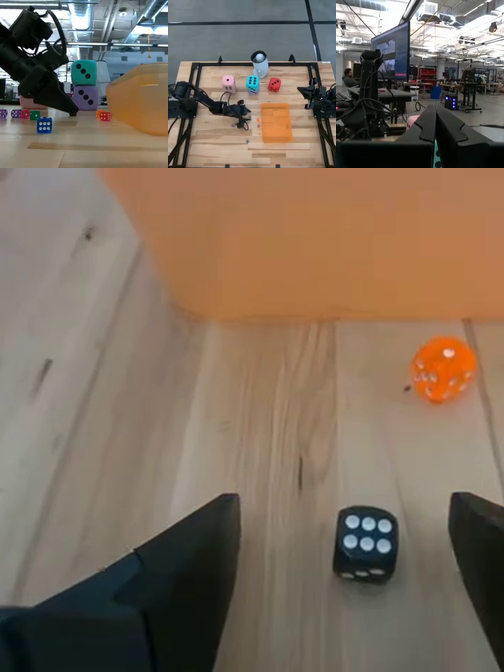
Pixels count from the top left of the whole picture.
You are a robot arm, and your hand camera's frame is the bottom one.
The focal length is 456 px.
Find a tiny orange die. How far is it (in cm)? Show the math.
Location: (442, 368)
Opposite edges: (417, 393), (466, 344)
Span in the image = √((466 - 417)² + (393 - 344)²) = 69 px
True span ≈ 2.0 cm
Depth = focal length × true span / span in the image = 456 × 2.0 / 69 = 13.2 cm
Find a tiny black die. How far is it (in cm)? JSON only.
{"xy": [365, 543], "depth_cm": 10.4}
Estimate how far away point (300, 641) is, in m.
0.100
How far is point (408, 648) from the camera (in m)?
0.099
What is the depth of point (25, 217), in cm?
19.4
